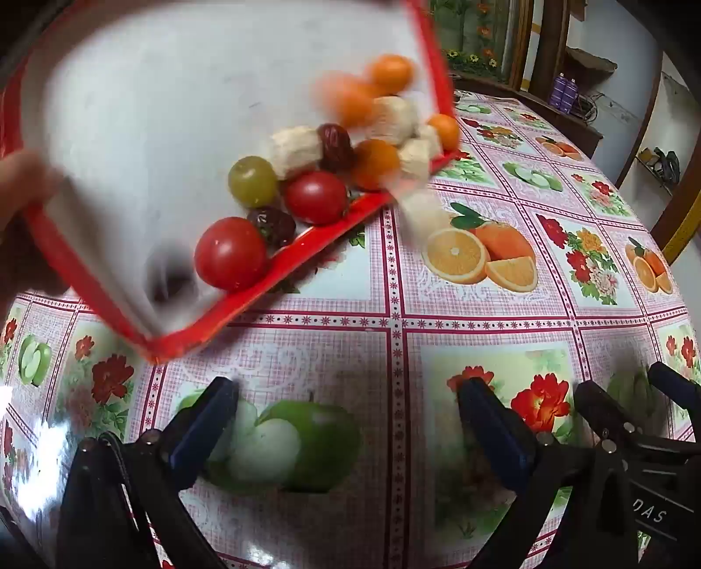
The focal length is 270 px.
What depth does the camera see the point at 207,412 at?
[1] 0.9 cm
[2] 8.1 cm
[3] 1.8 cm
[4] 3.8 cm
2
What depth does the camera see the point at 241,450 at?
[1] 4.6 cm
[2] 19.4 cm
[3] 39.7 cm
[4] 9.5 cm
4
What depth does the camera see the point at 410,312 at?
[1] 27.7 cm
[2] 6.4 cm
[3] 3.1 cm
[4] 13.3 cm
4
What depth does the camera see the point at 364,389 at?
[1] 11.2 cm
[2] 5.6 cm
1
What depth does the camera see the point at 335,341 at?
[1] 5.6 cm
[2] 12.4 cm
2
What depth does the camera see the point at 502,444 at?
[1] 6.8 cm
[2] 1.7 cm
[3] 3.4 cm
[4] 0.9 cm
1
